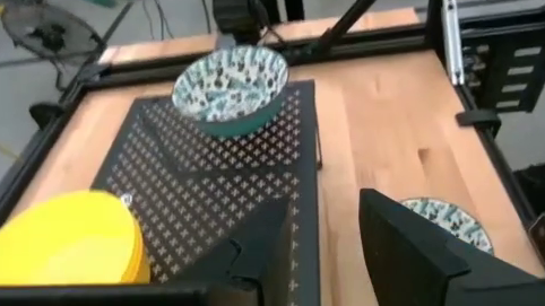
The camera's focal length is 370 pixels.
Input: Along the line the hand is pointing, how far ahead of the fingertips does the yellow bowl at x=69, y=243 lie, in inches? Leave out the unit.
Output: 4.6
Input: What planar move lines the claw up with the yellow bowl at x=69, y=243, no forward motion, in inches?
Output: left: 6.4, down: 4.0
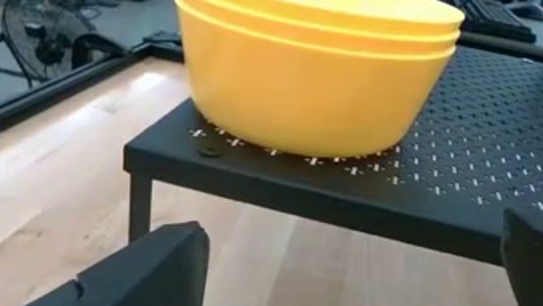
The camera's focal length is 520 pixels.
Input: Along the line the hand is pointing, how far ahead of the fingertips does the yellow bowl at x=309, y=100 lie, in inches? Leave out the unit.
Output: 3.4
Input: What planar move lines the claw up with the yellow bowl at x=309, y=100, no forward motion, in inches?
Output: left: 0.3, up: 0.1
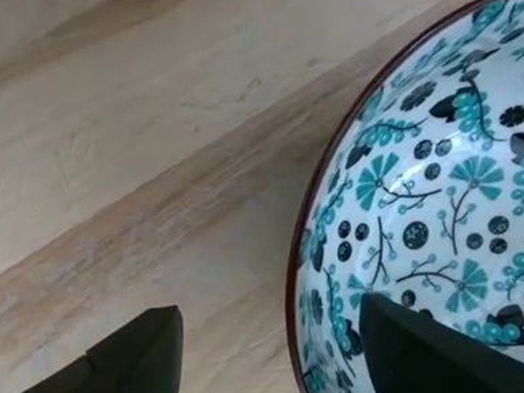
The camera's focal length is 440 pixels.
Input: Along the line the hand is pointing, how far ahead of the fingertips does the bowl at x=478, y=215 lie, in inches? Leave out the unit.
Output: 1.0
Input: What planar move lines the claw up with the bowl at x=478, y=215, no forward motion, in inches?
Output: right: 2.5, up: 0.6
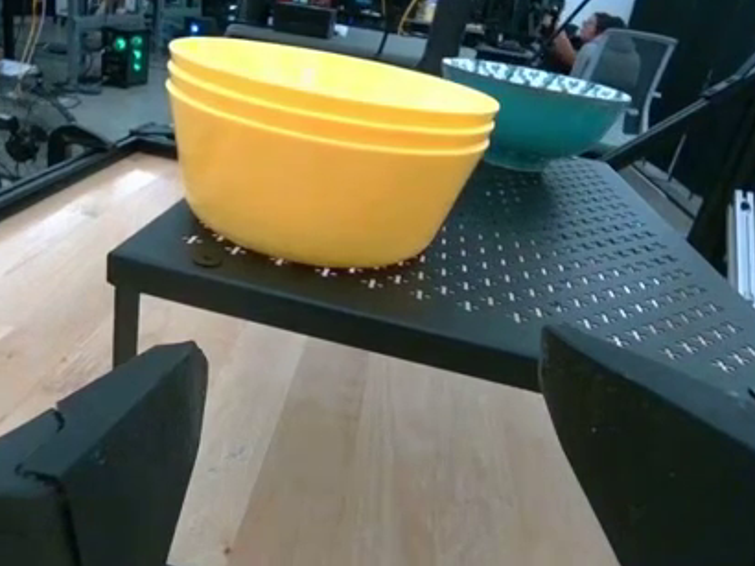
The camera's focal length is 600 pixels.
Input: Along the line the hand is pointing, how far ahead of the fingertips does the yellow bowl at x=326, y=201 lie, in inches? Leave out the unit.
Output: 3.4
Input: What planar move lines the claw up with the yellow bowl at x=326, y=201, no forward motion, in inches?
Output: left: 0.2, up: 0.1
